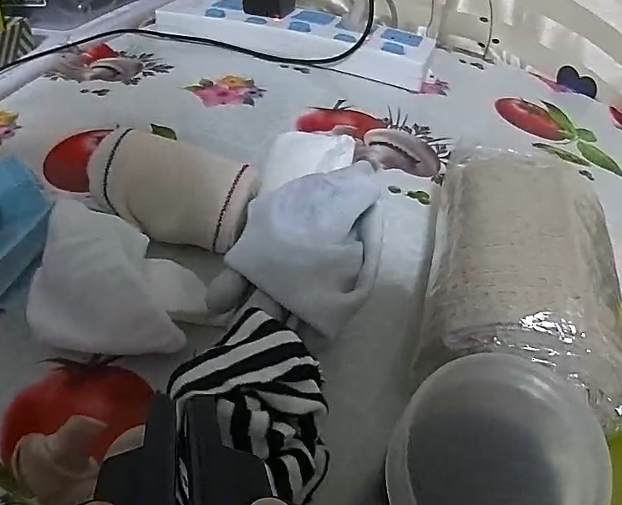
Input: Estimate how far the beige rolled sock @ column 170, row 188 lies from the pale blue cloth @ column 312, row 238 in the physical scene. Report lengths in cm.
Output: Roughly 7.7 centimetres.
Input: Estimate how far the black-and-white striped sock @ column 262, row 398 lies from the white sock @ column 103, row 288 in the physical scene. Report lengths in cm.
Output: Roughly 7.8 centimetres.
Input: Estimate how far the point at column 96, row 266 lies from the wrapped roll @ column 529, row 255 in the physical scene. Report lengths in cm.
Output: Roughly 16.2 centimetres.
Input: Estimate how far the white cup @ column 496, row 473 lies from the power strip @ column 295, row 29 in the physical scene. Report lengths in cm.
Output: Roughly 39.1 centimetres.
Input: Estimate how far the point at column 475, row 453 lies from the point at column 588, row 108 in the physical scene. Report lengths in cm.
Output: Roughly 45.5 centimetres.
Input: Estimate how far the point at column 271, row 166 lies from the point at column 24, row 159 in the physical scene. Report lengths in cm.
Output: Roughly 16.3 centimetres.
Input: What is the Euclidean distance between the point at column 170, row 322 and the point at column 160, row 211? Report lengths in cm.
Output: Roughly 5.8 centimetres.
